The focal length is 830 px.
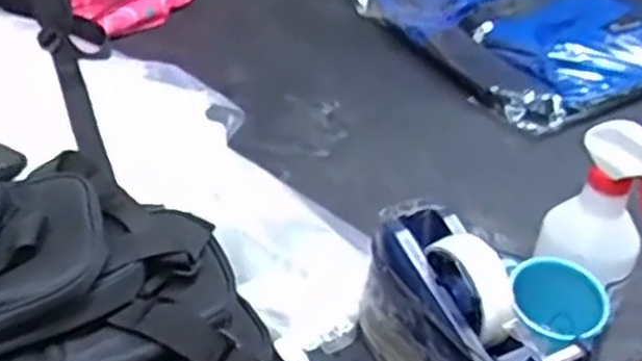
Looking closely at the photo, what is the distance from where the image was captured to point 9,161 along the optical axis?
644mm

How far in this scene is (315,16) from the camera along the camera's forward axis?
3.757ft

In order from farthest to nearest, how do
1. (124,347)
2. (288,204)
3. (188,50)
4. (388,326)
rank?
(188,50) → (288,204) → (388,326) → (124,347)

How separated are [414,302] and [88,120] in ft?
1.248

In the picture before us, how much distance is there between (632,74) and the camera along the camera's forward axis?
3.384ft

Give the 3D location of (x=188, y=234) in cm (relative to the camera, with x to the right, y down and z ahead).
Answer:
(-9.9, 4.1, 62.5)

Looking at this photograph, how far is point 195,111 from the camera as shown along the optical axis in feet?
2.775

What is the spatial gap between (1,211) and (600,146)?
428mm

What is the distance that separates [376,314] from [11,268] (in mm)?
266

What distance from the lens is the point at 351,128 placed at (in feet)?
3.026

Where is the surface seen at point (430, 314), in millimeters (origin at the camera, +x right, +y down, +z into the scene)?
(78, 95, 582)

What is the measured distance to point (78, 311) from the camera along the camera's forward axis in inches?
20.90

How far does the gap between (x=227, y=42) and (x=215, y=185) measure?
1.252 ft

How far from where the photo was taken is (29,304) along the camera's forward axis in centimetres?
51.3

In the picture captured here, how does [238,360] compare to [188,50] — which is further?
[188,50]

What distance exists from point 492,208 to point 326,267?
20.7 centimetres

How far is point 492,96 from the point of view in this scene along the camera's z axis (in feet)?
3.231

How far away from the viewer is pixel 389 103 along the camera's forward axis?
1.003 meters

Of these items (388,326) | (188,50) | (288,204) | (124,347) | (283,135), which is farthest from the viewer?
(188,50)

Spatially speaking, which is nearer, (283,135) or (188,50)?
(283,135)

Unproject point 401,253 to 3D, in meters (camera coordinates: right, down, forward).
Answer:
(0.059, 0.054, 0.606)

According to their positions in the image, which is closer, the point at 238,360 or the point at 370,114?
the point at 238,360

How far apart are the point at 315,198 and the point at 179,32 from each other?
1.345ft
